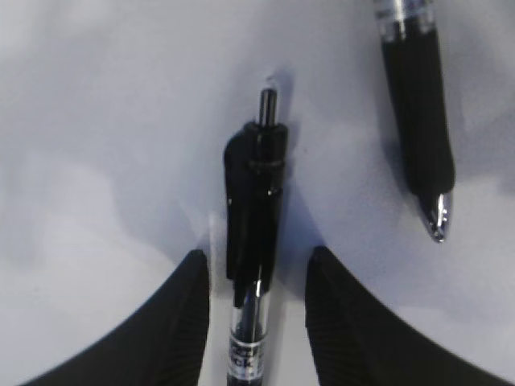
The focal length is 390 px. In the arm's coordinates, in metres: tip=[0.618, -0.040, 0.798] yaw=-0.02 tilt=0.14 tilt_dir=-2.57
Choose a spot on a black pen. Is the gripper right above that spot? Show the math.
Black pen: pixel (256, 242)
Going straight down, the gripper lands at: (255, 260)
Error right in the picture ≈ 0.001 m
Error up in the picture ≈ 0.014 m
Picture right, in the arm's axes = (cos(yaw), sin(yaw)) = (cos(-0.02), sin(-0.02)) = (1.000, -0.020)
Picture up, in the arm's axes = (-sin(yaw), cos(yaw)) = (0.020, 1.000)
Move = error right × picture right + error up × picture up = 0.001 × (1.000, -0.020) + 0.014 × (0.020, 1.000) = (0.001, 0.014) m
Target = tip + move = (0.618, -0.040) + (0.001, 0.014) = (0.619, -0.026) m
Length of the move = √(0.001² + 0.014²) = 0.014 m
Lined up (within 0.02 m)? 0.014 < 0.02, so yes
